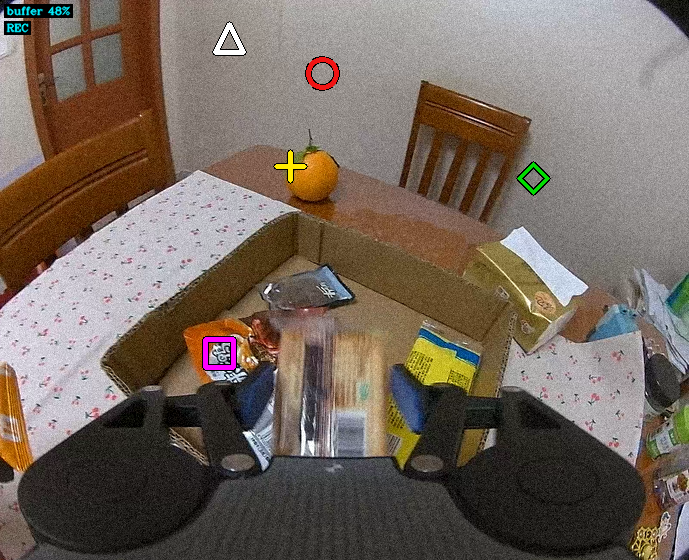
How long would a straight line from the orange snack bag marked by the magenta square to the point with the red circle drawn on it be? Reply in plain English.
Measured point to point, the orange snack bag marked by the magenta square and the point with the red circle drawn on it are 123.3 centimeters apart.
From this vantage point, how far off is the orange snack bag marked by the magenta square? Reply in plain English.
From the lens, the orange snack bag marked by the magenta square is about 24.2 centimeters away.
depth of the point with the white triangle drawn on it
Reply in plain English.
From where the picture was taken, the point with the white triangle drawn on it is about 109.9 centimeters away.
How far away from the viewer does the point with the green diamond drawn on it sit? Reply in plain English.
The point with the green diamond drawn on it sits 90.3 centimeters from the camera.
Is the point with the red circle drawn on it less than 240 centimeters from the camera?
yes
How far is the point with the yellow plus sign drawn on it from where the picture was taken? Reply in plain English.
The distance from the camera to the point with the yellow plus sign drawn on it comes out to 44.8 centimeters.
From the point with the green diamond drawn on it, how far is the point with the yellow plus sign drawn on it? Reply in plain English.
Taking depth into account, the point with the green diamond drawn on it and the point with the yellow plus sign drawn on it are 90.5 centimeters apart.
